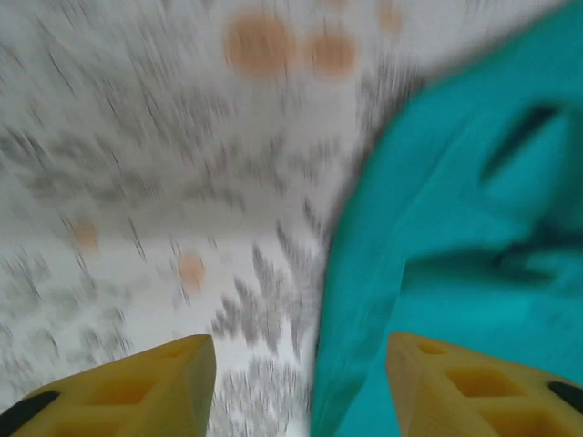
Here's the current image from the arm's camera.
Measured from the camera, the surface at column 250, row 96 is twenty centimetres away.
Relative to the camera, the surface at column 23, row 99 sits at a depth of eighteen centimetres.
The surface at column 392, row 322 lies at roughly twenty centimetres from the camera.
